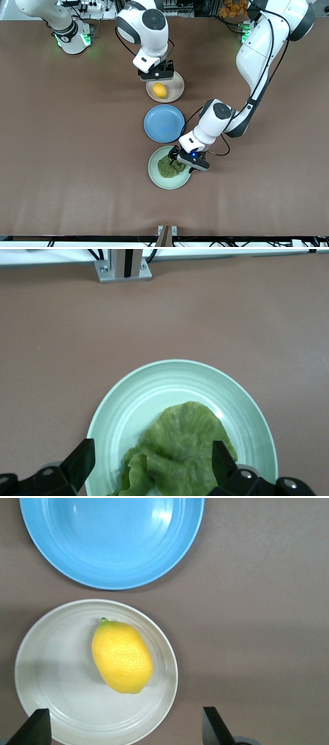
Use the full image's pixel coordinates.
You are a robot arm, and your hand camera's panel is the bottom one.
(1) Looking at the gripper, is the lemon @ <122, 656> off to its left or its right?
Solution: left
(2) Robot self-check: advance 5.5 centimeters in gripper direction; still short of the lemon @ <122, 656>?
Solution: yes
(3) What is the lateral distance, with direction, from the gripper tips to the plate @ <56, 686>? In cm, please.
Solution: left by 10.1 centimeters
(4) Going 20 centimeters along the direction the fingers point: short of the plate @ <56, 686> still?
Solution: no
